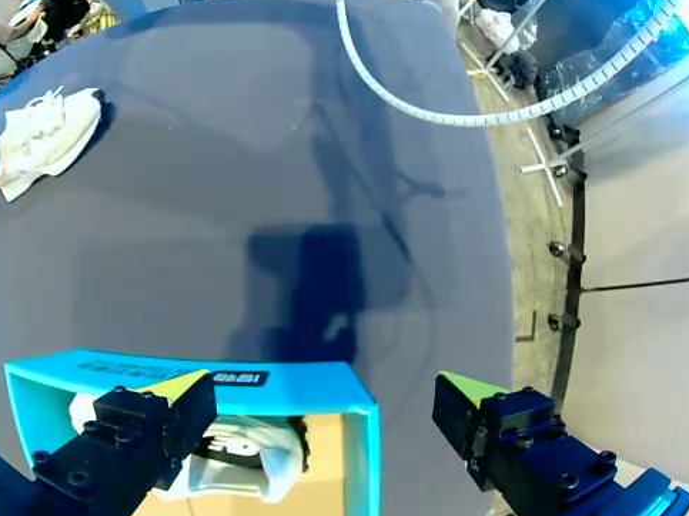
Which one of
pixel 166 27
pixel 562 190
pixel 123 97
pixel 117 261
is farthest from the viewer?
pixel 562 190

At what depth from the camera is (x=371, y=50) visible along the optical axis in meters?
0.396

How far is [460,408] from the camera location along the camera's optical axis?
0.086 meters

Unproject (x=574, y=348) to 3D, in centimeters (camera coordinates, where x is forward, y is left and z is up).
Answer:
(111.6, -113.7, -43.4)

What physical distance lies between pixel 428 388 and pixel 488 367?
0.090m

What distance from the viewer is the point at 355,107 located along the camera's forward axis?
37.5cm

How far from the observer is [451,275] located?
358 millimetres

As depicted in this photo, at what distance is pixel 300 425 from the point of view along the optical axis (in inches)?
10.96

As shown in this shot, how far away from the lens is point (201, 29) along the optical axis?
36.7 cm

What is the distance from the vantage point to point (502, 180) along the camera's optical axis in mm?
1287

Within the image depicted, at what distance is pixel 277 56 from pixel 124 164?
274mm

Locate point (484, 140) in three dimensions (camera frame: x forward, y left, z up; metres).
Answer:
(0.398, -0.214, 0.177)

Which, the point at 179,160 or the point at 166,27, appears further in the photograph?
the point at 166,27

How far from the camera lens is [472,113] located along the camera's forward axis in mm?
402

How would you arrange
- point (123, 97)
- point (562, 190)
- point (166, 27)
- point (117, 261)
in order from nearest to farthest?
point (117, 261)
point (123, 97)
point (166, 27)
point (562, 190)

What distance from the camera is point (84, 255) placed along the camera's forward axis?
296 mm

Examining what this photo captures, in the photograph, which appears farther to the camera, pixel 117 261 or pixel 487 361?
pixel 487 361

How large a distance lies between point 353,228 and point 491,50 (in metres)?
1.982

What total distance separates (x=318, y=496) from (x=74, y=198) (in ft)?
1.746

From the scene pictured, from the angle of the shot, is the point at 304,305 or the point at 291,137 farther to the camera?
the point at 291,137

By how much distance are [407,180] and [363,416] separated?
11.07 inches

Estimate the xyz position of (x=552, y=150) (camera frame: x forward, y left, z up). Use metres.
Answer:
(1.406, -1.255, 0.642)

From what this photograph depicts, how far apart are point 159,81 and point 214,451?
20.13 inches
